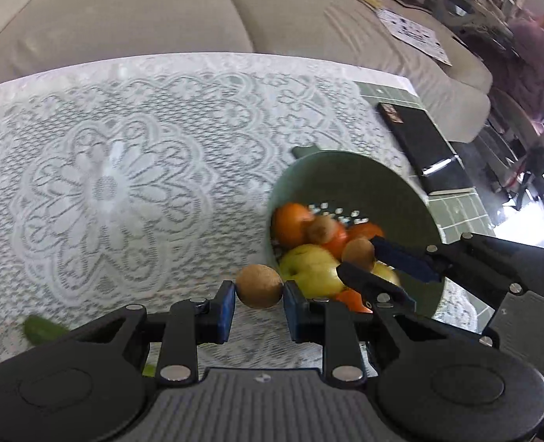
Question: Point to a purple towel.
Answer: This image doesn't seem to have a purple towel in it.

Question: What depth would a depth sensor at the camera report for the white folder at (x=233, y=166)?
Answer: I don't see a white folder.

Question: What's the depth of the green bowl at (x=359, y=184) in this frame?
Answer: ~12.8 inches

Question: What is the distance between the camera and the small brown round fruit at (x=260, y=286)?
Answer: ~5.9 inches

Question: For this image, determine the depth of the oranges at (x=292, y=223).
Answer: ~10.9 inches

